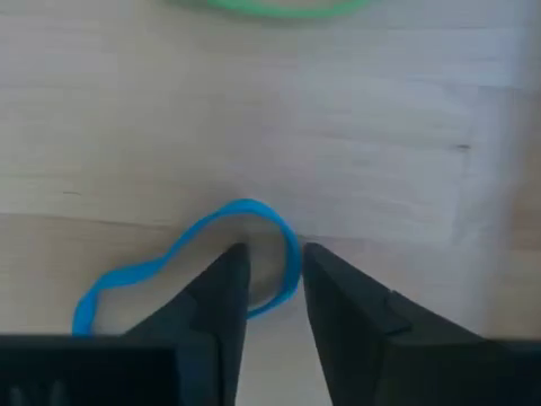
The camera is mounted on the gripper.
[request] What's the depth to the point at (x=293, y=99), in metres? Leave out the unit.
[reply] 0.096
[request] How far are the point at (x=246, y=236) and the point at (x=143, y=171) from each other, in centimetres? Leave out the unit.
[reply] 3.3
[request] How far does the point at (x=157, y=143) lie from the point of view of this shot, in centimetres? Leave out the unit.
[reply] 9.3
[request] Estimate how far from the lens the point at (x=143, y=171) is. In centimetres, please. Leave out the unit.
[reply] 9.4
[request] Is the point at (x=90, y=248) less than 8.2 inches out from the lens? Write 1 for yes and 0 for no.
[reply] 1
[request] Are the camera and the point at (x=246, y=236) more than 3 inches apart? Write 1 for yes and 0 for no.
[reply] 1
